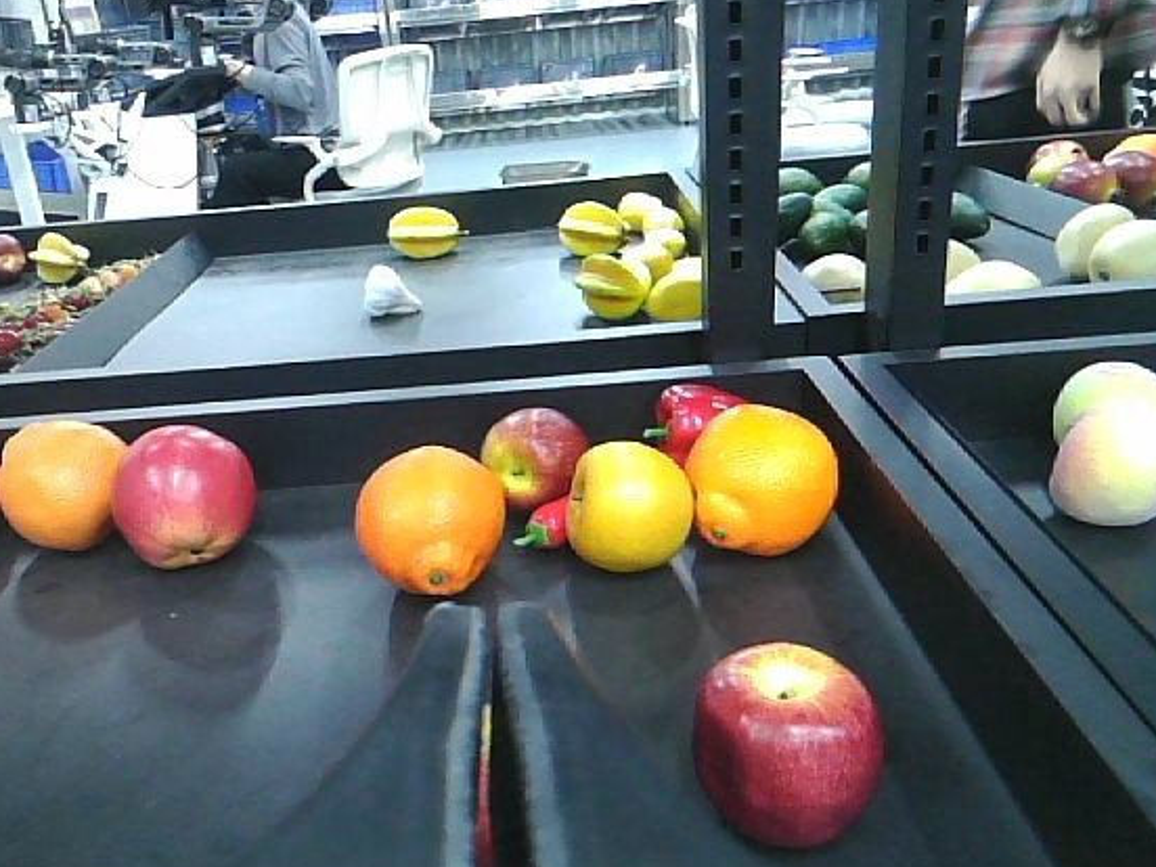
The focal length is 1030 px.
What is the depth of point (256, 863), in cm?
6.9
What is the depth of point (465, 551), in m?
0.634
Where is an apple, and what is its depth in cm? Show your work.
Location: (788, 734)
Edges: (777, 844), (799, 646)
Span in the image = √((799 − 777)² + (844 − 646)²) = 199 px
Physical span ≈ 8.2 cm
Distance = focal length × physical span ÷ span in the image = 1030 × 8.2 ÷ 199 = 42.4 cm
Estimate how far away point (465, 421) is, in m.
0.808
